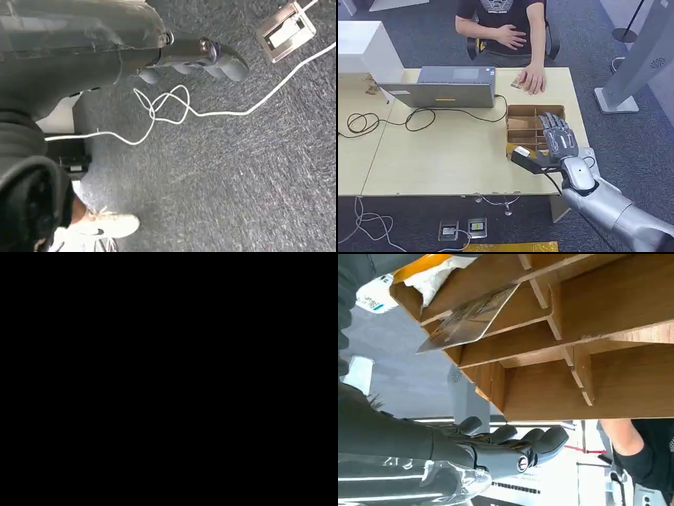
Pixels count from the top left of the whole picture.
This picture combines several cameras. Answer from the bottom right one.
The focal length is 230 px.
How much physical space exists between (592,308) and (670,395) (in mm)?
97

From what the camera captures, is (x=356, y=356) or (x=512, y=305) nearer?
(x=512, y=305)

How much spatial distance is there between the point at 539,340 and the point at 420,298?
10.9 centimetres

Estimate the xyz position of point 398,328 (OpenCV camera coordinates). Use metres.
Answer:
(-0.937, -0.451, 1.949)

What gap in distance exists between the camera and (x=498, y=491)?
5214 mm

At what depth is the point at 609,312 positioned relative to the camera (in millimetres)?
154

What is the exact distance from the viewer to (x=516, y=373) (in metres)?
0.28

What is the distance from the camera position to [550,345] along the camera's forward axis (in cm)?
17.3

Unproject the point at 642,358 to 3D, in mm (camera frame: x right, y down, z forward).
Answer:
(121, -19, 204)

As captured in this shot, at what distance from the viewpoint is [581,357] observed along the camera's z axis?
20.6 centimetres

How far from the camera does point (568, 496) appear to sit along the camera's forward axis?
4.79 metres

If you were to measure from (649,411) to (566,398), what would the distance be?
0.07 metres

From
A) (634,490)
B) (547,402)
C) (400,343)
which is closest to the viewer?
(547,402)

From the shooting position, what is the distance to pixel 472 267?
169 millimetres

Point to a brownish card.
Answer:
[469,319]

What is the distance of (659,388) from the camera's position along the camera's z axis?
190mm

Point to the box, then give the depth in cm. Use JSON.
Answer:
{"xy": [613, 380], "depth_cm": 21.3}

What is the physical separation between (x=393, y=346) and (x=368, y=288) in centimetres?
233.5

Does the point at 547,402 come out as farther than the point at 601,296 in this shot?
Yes
